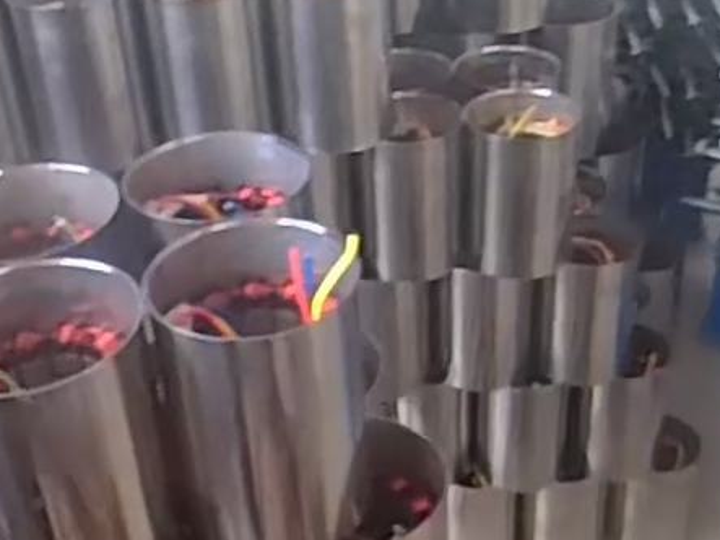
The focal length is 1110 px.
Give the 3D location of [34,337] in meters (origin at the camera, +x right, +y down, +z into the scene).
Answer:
(-0.144, 0.030, 0.495)

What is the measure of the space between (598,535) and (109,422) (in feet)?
2.521

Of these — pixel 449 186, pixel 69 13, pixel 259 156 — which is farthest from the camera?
pixel 449 186

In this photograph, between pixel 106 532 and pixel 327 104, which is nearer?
pixel 106 532

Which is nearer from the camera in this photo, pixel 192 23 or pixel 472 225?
pixel 192 23

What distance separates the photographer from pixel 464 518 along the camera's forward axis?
110.1cm

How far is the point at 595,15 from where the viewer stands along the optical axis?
113.0 centimetres

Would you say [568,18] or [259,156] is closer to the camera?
[259,156]

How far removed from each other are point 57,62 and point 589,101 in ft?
1.963

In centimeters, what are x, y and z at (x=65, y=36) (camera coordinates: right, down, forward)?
(-20.8, -16.5, 78.2)

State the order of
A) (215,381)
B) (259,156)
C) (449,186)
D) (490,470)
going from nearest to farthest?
(215,381)
(259,156)
(449,186)
(490,470)

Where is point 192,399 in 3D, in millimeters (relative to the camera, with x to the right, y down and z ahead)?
(-71, 55, 476)

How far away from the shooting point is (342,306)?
1.545 ft

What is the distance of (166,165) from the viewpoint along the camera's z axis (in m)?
0.588

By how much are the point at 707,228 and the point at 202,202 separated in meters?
1.062

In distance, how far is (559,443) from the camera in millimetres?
1053

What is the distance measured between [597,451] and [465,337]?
0.196 m

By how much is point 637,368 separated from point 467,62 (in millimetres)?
324

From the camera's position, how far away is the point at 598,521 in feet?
3.657

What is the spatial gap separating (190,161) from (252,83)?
0.233 m

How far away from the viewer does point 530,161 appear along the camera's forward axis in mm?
860

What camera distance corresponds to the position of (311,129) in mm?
834

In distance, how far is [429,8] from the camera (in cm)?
111.0
